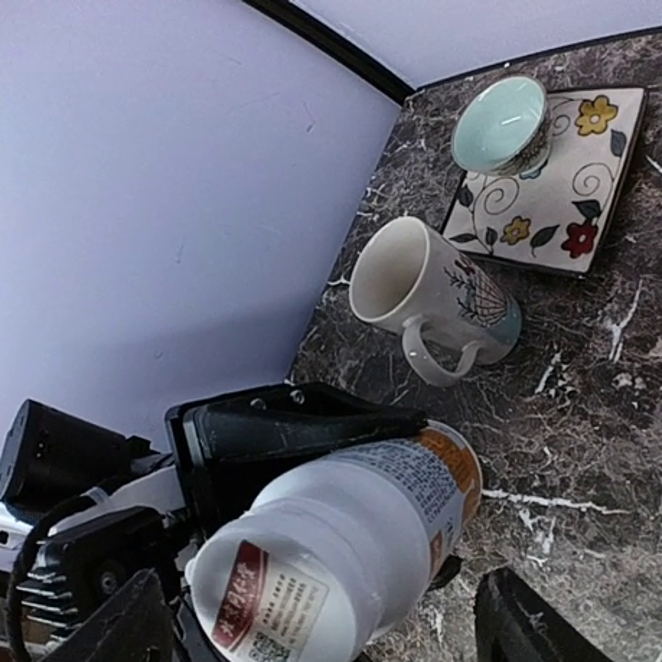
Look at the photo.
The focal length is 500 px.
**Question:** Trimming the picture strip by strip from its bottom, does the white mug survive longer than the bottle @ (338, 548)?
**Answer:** Yes

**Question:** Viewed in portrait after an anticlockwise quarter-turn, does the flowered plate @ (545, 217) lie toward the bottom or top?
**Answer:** Top

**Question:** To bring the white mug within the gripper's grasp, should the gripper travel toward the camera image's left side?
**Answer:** No

